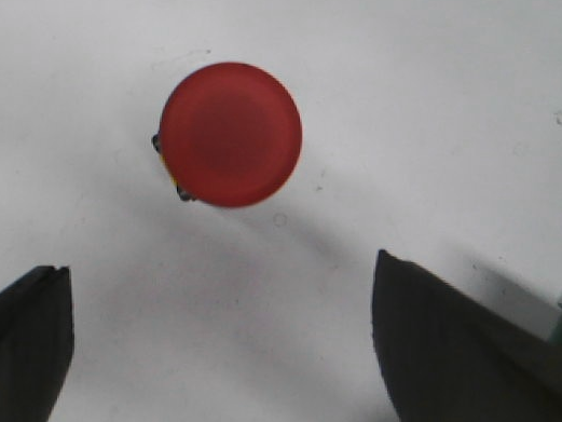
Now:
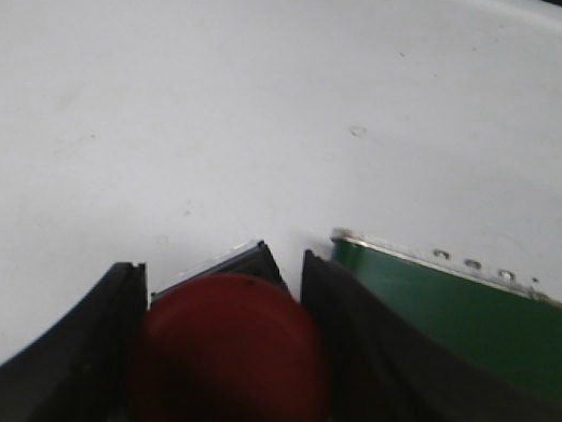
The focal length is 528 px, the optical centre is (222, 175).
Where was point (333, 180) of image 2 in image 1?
[518, 182]
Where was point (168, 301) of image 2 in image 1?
on the gripper
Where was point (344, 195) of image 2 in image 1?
[527, 205]
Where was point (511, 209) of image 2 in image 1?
out of view
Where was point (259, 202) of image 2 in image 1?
[415, 192]
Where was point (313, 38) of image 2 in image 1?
out of view
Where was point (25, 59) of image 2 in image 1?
out of view
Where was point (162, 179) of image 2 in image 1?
hidden
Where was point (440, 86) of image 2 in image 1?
out of view
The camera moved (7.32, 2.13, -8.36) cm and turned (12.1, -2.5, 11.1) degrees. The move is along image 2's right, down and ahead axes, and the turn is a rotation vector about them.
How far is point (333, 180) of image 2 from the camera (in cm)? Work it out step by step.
Same point in image 1: (518, 182)
Lens distortion: small
Without the rotation = (518, 182) rotated by (-12.1, 2.5, -11.1) degrees = (560, 234)
Disparity in x = 560 - 333 = 227 px
Pixels from centre = 560 - 222 = 338 px
Depth = (focal length * move right - pixels from centre * move ahead) / disparity = (528 * 7.32 - 338 * (-8.36)) / 227 = (3864.96 - (-2825.68)) / 227 = 6690.64 / 227 = 29.5 cm
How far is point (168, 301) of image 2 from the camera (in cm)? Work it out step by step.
Same point in image 1: it moves with the camera, so can't triangulate
Depth ≈ 10.2 cm
